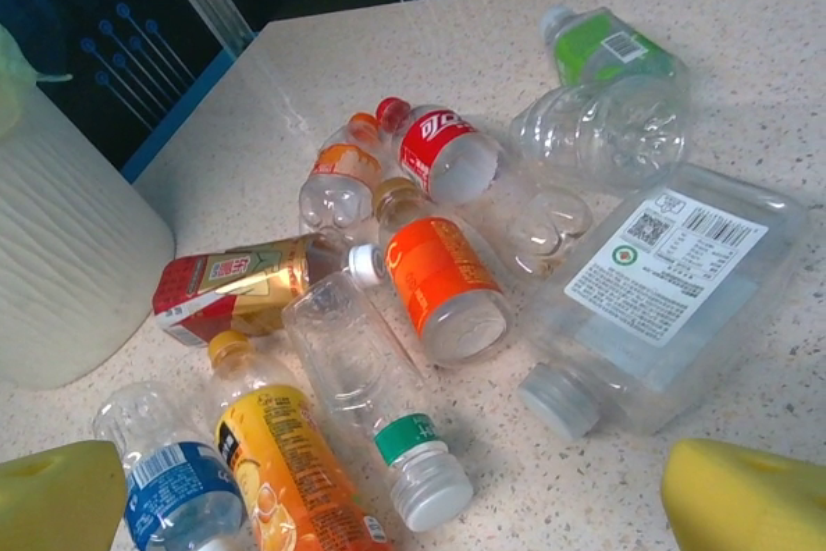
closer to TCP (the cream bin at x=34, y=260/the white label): white label
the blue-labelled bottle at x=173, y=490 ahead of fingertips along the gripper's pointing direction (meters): 0.15
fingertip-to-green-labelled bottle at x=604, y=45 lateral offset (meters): 0.15 right
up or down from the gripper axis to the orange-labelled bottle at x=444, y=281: down
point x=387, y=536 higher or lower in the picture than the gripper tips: lower
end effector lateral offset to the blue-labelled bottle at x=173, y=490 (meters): 0.12 left
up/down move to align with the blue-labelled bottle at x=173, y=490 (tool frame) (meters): 0.18 down
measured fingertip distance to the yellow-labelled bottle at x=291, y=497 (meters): 0.21
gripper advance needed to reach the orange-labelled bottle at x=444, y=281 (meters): 0.21
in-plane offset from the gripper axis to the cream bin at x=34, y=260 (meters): 0.28 left, then 0.11 down
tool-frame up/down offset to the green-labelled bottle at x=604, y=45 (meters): 0.04 up
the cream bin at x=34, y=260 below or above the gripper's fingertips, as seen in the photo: above
